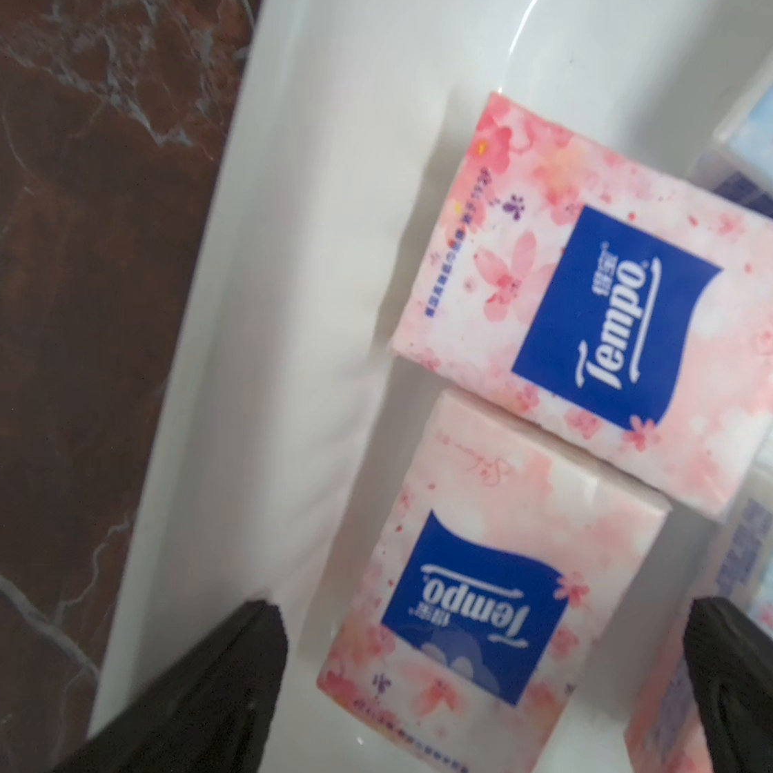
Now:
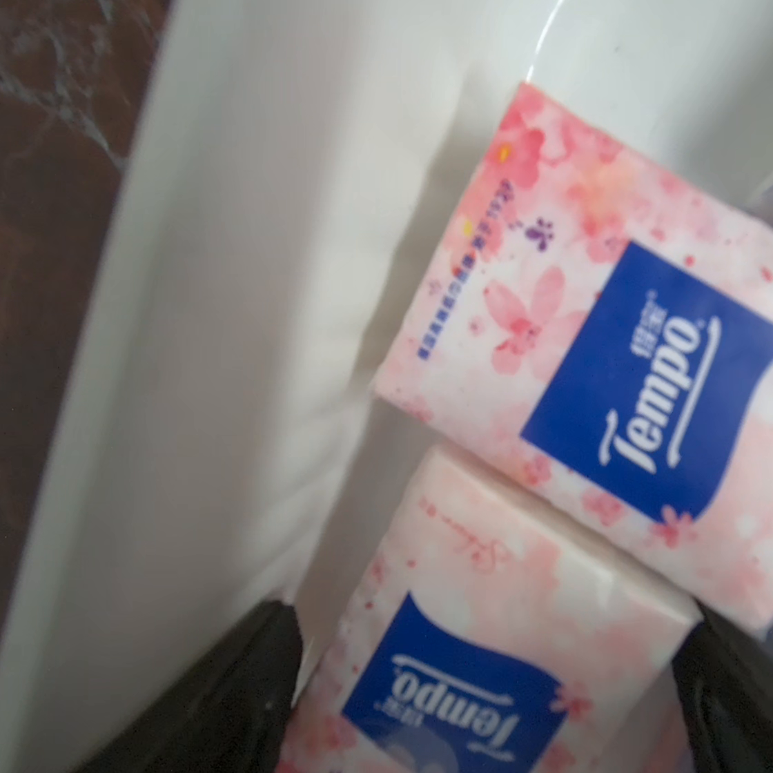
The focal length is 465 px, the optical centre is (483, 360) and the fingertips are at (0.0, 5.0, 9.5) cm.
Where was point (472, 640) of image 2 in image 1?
[485, 544]
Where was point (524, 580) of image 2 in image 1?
[524, 489]
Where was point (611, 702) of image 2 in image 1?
[604, 586]
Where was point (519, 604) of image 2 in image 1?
[522, 509]
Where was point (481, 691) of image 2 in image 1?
[496, 588]
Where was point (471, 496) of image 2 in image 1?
[477, 425]
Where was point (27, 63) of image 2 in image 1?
[84, 59]
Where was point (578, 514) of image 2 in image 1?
[564, 432]
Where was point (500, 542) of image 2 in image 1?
[503, 459]
